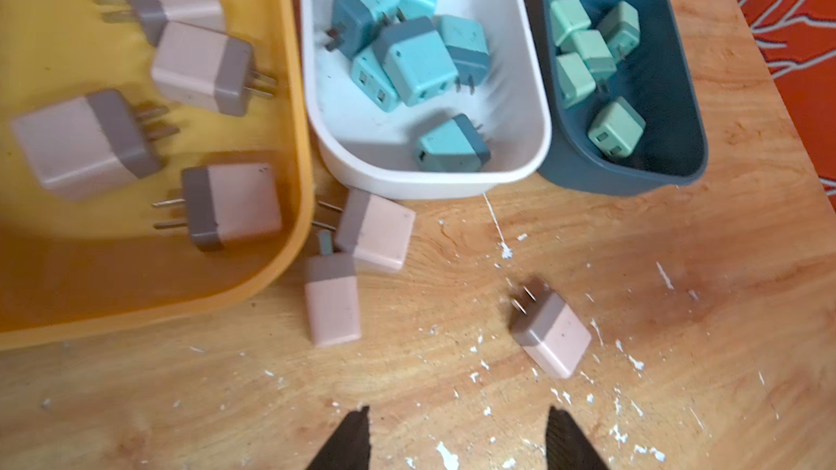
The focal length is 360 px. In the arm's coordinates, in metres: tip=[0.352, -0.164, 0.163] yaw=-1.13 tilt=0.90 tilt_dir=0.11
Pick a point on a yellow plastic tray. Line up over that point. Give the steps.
Yellow plastic tray: pixel (45, 267)
Spot straight below the gripper: (364, 393)
Offset right in the picture ≈ -0.165 m
Offset up in the picture ≈ 0.059 m
Picture right, in the arm's axes = (cos(yaw), sin(yaw)) = (cos(-1.13), sin(-1.13)) = (0.427, -0.904)
Picture up, in the arm's axes = (-sin(yaw), cos(yaw)) = (0.904, 0.427)
Move = offset right × picture right + offset up × picture up = -0.165 × (0.427, -0.904) + 0.059 × (0.904, 0.427) = (-0.017, 0.174) m
New position = tip + move = (0.352, -0.164) + (-0.017, 0.174) = (0.335, 0.010) m
Distance to move = √((-0.017)² + 0.174²) = 0.175 m
Lined up already (within 0.02 m)? 0.175 ≥ 0.02, so no
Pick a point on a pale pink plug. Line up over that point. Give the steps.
Pale pink plug: pixel (549, 332)
Spot straight below the gripper: (364, 393)
Offset right in the picture ≈ 0.120 m
Offset up in the picture ≈ 0.035 m
Picture right, in the arm's axes = (cos(yaw), sin(yaw)) = (cos(-1.13), sin(-1.13)) = (0.427, -0.904)
Picture up, in the arm's axes = (-sin(yaw), cos(yaw)) = (0.904, 0.427)
Move = offset right × picture right + offset up × picture up = 0.120 × (0.427, -0.904) + 0.035 × (0.904, 0.427) = (0.083, -0.094) m
New position = tip + move = (0.352, -0.164) + (0.083, -0.094) = (0.435, -0.258) m
Distance to move = √(0.083² + (-0.094)²) = 0.125 m
Lined up already (within 0.02 m)? 0.125 ≥ 0.02, so no
